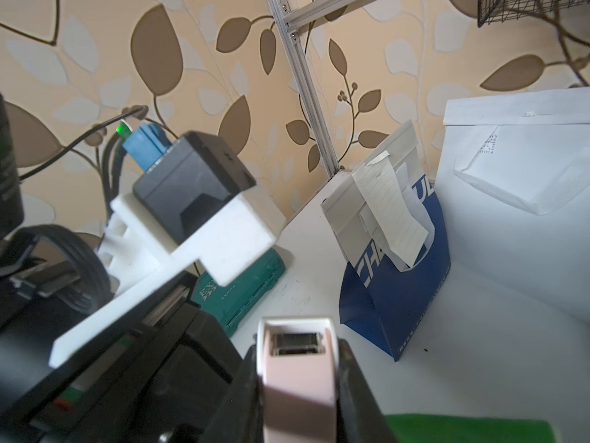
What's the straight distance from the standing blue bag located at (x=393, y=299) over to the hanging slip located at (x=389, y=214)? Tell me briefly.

I get 11.1 centimeters.

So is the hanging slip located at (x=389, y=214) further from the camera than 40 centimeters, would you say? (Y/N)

N

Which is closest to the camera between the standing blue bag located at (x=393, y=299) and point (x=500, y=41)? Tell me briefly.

The standing blue bag located at (x=393, y=299) is closest.

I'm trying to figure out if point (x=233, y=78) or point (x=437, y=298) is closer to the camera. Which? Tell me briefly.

I'd say point (x=437, y=298).

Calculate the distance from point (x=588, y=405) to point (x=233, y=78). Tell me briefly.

Approximately 77.8 centimeters.

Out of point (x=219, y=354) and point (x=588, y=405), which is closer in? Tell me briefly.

The nearer one is point (x=219, y=354).

